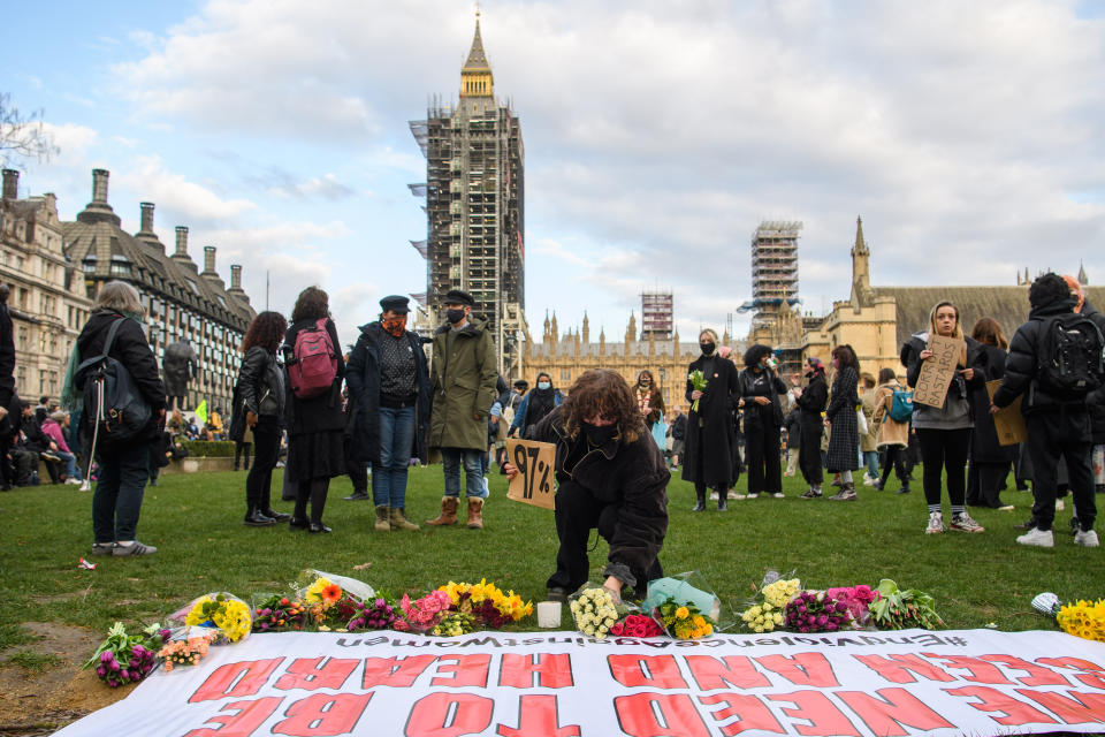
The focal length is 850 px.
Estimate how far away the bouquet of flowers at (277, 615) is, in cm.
384.0
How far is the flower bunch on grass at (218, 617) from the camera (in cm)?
357.6
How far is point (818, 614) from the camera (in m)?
3.87
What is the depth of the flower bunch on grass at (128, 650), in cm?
324.6
